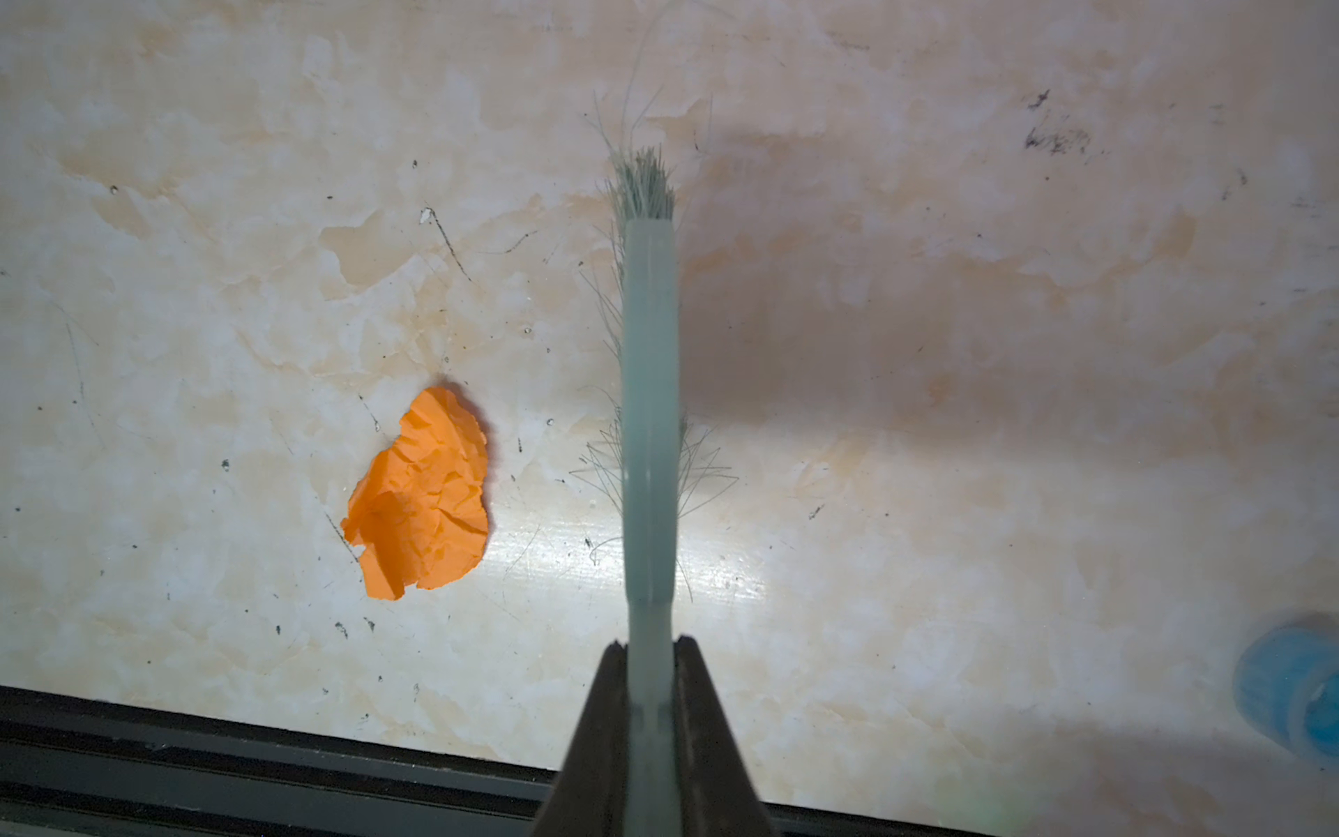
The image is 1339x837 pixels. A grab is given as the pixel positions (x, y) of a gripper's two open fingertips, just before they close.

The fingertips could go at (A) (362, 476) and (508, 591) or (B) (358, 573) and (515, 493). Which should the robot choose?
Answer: B

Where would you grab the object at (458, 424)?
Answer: [[331, 491], [519, 492]]

